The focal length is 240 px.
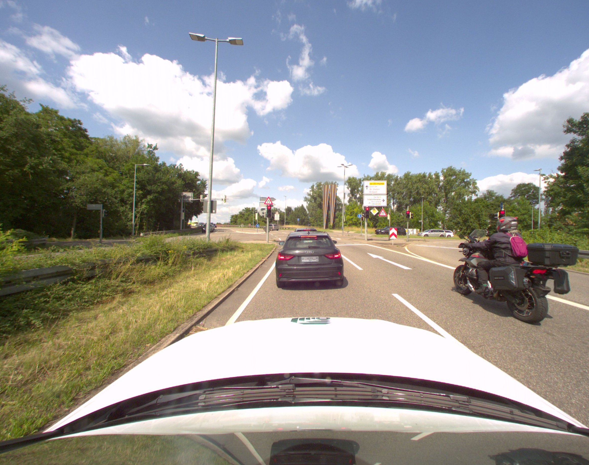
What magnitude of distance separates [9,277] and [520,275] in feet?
23.0

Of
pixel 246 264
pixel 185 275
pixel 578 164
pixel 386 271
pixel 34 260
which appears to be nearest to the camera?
pixel 34 260

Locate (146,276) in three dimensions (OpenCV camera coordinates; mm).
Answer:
(-3235, 952, 5526)

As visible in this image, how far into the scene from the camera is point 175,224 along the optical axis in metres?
49.1

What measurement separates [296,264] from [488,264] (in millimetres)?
3820

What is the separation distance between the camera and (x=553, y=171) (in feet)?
98.6

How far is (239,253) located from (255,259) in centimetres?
191

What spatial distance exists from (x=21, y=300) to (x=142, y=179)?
3209cm

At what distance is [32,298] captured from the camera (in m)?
3.63

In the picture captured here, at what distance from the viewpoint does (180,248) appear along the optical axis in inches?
314

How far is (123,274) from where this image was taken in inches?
210

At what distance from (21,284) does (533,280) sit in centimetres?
758

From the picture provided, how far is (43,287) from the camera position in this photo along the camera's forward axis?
399 cm

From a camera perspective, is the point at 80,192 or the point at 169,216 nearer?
the point at 80,192

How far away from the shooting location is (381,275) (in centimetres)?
727

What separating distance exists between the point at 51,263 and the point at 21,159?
17.4m

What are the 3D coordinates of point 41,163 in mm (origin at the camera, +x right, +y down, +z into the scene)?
(-15256, -4151, 15403)

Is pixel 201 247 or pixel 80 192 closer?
pixel 201 247

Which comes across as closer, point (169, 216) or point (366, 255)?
point (366, 255)

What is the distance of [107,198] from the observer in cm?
2432

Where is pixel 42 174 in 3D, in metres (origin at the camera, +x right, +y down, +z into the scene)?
(-15.96, -3.65, 16.17)

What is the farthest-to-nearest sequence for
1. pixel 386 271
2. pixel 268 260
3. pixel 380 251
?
pixel 380 251 > pixel 268 260 > pixel 386 271

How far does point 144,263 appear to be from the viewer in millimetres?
5900
